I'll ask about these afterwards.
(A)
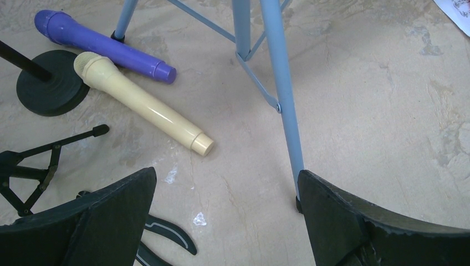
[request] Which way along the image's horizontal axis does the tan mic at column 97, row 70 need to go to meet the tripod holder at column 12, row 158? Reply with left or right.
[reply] left
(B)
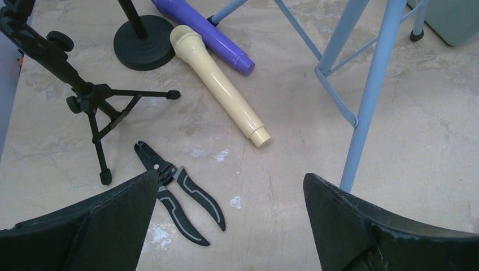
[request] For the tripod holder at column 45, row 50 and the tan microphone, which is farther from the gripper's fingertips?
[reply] tan microphone
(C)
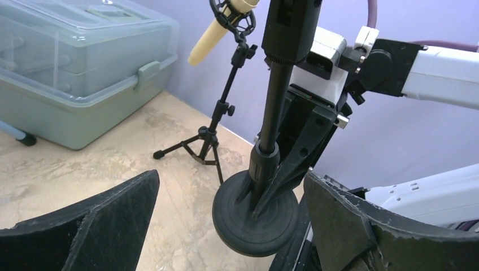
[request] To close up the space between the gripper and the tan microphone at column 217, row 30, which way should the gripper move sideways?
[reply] left
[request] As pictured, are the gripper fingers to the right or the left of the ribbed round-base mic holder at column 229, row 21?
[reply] right
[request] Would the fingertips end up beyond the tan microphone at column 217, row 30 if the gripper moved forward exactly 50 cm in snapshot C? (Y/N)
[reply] Y
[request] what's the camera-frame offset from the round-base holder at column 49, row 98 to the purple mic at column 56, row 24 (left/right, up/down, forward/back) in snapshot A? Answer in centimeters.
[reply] right 0.7; up 11.2; forward 0.4
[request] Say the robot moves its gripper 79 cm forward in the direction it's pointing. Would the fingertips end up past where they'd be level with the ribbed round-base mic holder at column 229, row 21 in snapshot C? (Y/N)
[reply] Y
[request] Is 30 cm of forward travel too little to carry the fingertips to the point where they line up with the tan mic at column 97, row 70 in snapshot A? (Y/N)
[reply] N
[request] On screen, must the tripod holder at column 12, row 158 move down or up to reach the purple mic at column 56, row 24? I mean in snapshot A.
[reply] up
